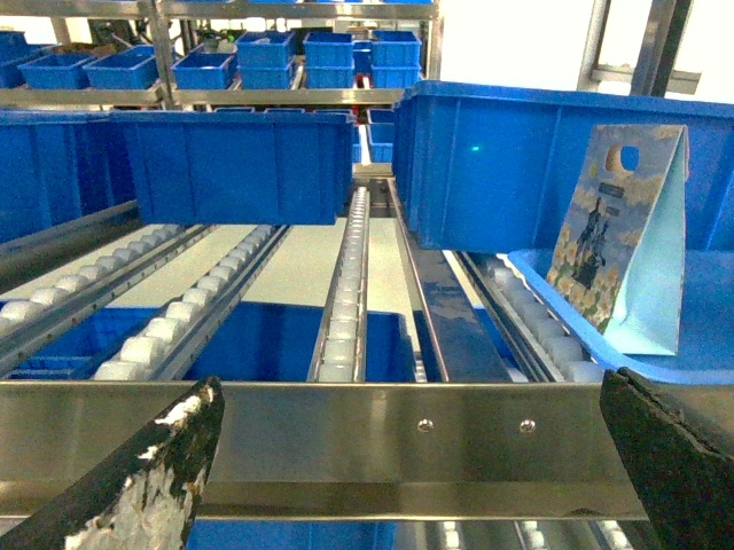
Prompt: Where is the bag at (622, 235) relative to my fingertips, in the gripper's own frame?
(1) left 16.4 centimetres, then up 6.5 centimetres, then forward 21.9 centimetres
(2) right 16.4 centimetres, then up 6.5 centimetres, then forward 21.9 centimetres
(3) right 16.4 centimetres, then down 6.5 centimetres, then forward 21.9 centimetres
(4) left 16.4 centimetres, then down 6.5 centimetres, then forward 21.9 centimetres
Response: 3

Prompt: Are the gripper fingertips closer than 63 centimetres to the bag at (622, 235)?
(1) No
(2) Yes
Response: 2

